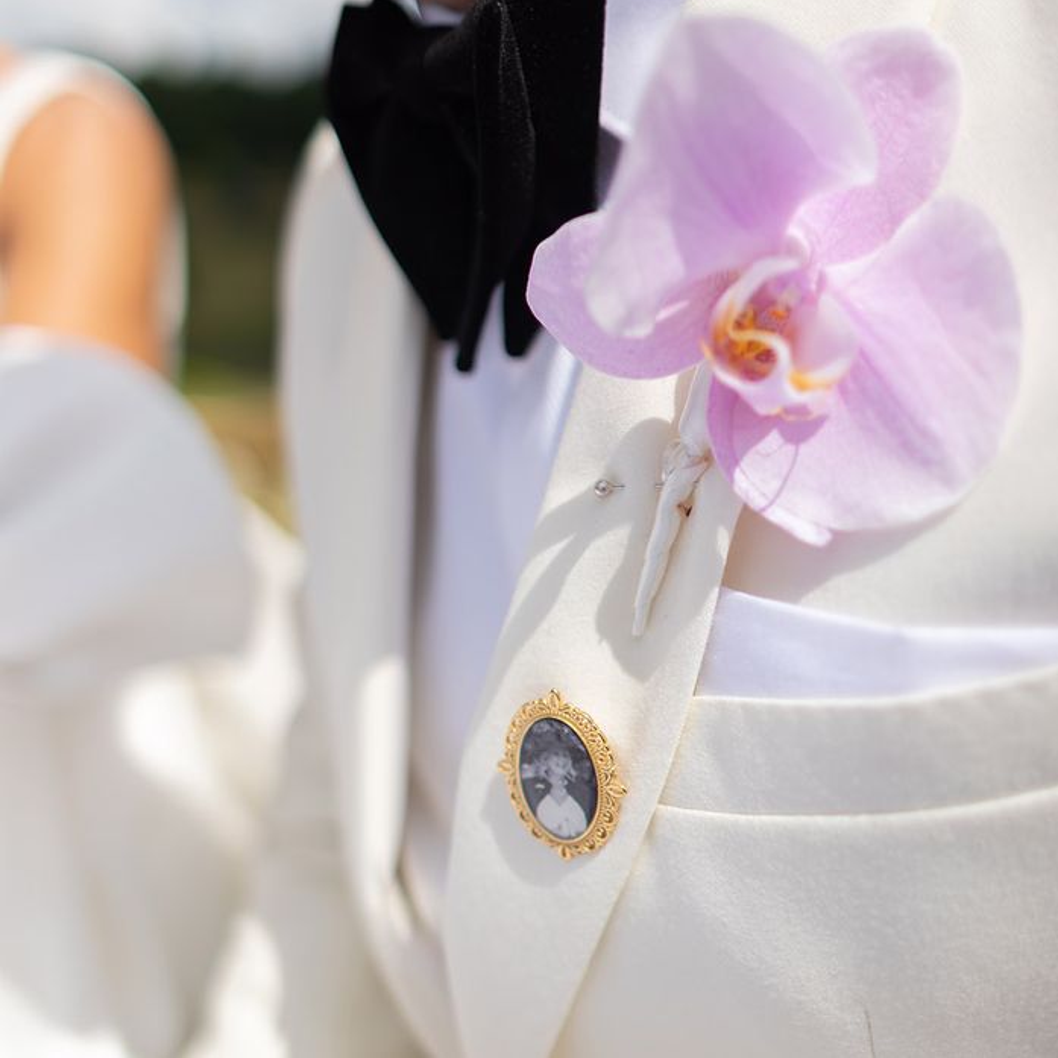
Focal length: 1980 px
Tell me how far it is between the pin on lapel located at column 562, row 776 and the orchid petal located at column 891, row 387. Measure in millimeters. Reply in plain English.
Straight-line distance, the pin on lapel located at column 562, row 776 to the orchid petal located at column 891, row 387: 95 millimeters.
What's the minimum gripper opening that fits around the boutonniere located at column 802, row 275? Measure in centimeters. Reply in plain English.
Measured across, the boutonniere located at column 802, row 275 comes to 9.0 centimeters.
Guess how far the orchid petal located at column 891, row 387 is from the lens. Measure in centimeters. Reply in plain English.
The distance from the camera to the orchid petal located at column 891, row 387 is 33.2 centimeters.
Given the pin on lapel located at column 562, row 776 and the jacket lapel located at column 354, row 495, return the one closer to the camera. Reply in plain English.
Between the jacket lapel located at column 354, row 495 and the pin on lapel located at column 562, row 776, the nearer to the camera turns out to be the pin on lapel.
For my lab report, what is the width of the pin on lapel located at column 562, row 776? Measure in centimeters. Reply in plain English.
The real-world width of the pin on lapel located at column 562, row 776 is close to 2.0 centimeters.
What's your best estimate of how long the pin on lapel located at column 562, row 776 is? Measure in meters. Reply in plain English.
The longest measurement of the pin on lapel located at column 562, row 776 is around 0.030 meters.
